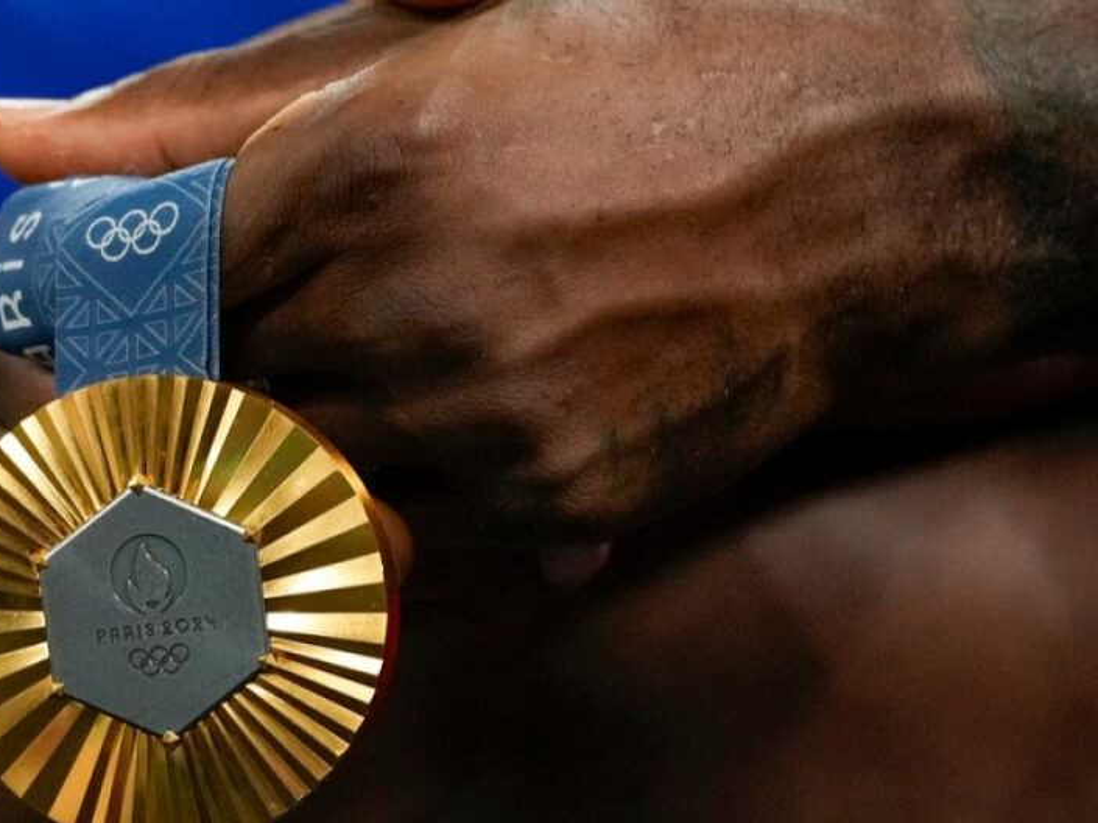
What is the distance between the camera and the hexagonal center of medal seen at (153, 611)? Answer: Depth: 492 millimeters.
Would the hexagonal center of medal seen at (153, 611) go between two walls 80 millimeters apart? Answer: Yes
